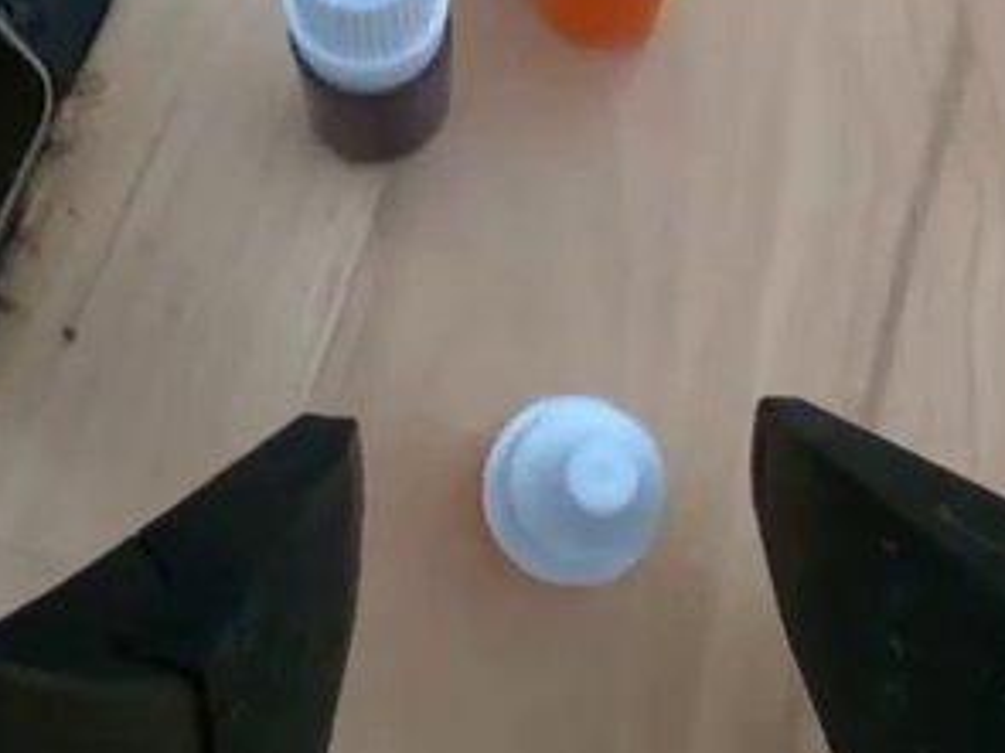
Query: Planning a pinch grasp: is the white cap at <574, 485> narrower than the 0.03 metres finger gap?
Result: yes
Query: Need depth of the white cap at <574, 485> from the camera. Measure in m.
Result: roughly 0.093 metres
